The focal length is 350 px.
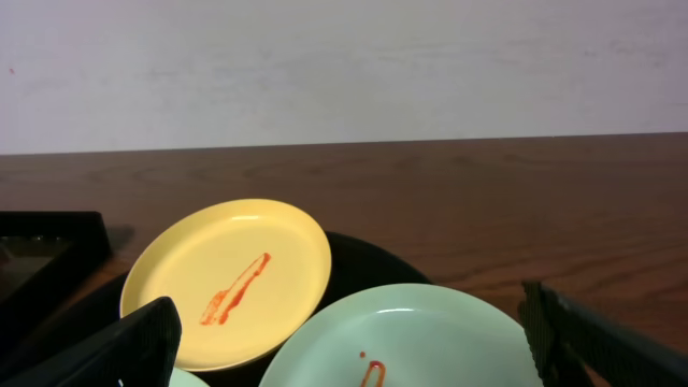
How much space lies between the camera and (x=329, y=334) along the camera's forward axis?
26.0 cm

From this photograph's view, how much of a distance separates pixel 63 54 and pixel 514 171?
75.2 cm

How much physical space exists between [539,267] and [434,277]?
0.101 meters

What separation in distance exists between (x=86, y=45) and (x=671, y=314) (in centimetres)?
82.3

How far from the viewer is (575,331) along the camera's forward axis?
0.242 ft

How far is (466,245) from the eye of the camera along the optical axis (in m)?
0.366

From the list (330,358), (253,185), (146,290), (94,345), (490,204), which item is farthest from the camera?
(253,185)

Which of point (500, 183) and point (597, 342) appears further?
point (500, 183)

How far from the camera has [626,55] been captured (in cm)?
51.3

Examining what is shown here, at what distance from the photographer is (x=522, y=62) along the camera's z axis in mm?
524

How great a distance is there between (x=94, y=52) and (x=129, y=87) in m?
0.073

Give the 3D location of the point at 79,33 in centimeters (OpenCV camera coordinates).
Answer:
(-42.9, -25.9, 56.5)

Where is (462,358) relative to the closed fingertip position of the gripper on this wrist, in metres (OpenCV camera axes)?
(0.087, 0.084, 0.152)

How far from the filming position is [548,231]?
37.6cm

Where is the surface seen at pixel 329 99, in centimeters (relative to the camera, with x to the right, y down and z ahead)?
(-1.9, -15.1, 56.8)

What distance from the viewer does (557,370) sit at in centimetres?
8.2

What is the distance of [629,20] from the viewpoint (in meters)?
0.492

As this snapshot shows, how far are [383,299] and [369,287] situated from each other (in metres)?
0.035

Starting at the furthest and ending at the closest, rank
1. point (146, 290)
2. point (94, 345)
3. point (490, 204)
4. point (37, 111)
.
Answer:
point (37, 111) > point (490, 204) > point (146, 290) > point (94, 345)

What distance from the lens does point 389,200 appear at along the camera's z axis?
1.482ft

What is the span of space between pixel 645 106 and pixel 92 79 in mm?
917

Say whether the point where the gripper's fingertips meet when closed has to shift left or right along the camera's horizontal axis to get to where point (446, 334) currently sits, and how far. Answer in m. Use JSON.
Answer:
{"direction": "right", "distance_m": 0.080}

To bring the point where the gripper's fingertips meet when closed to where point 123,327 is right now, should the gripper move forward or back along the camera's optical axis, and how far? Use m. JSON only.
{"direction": "back", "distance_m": 0.020}

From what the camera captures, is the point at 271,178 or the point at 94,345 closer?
the point at 94,345

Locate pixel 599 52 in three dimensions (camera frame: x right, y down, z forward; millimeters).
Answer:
(384, -208, 514)

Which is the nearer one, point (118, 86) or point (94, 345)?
point (94, 345)

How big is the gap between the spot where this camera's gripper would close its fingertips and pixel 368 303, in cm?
19.3
